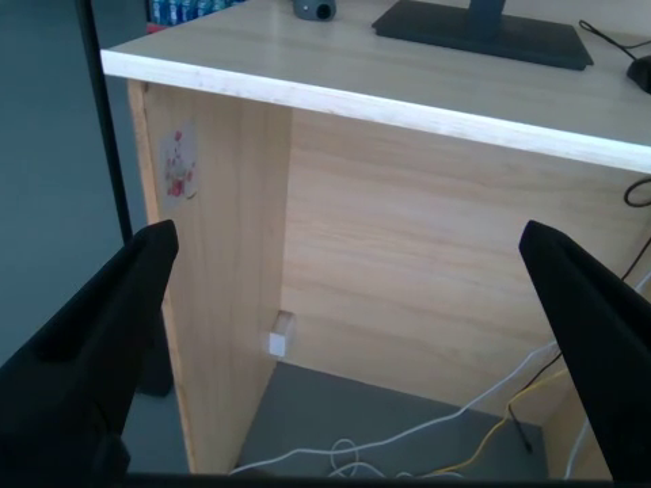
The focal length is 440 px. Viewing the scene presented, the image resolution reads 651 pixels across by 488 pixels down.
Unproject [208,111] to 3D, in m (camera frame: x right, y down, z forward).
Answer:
(-0.134, -0.149, 0.501)

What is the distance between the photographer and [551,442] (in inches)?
42.29

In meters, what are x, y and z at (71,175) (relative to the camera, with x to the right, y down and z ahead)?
(-1.054, -0.281, 1.799)

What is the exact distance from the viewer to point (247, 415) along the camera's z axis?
1026mm

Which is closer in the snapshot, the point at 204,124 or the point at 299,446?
the point at 204,124

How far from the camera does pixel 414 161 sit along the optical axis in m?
0.81

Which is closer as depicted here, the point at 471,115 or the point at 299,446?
the point at 471,115

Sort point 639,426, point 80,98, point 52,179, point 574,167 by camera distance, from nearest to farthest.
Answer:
1. point 639,426
2. point 574,167
3. point 52,179
4. point 80,98

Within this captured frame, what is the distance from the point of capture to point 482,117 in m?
0.31

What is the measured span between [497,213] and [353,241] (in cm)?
28.9

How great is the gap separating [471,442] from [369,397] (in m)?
0.27

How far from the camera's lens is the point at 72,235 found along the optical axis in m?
1.56

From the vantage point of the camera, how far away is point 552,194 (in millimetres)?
802

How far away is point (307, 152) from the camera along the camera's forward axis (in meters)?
0.84

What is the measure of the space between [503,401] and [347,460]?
0.42 meters

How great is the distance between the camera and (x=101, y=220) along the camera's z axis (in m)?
1.61

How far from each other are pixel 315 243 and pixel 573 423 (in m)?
0.72

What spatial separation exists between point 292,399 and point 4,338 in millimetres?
881

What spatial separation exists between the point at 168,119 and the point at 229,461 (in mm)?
820

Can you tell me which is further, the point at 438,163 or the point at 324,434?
the point at 324,434

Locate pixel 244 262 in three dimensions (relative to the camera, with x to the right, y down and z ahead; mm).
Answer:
(-139, 34, 753)

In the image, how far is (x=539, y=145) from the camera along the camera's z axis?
12.00 inches

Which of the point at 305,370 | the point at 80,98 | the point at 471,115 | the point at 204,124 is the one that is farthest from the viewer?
the point at 80,98
